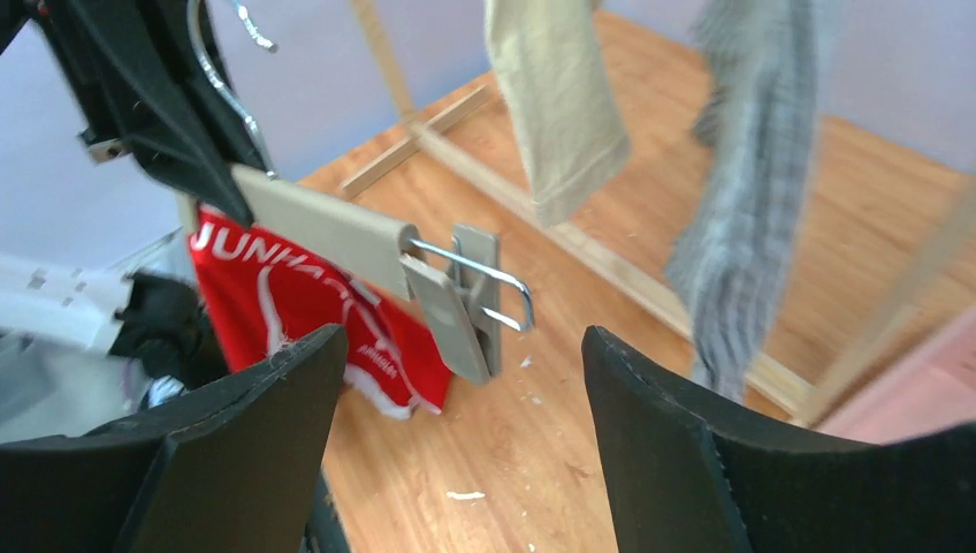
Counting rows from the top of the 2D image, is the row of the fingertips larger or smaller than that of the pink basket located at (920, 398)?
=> The row number is smaller for the fingertips.
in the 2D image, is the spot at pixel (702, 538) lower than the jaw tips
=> Yes.
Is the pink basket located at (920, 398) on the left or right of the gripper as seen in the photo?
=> Going by the photo, right.
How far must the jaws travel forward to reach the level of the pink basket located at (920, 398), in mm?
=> 97mm from the fingertips.
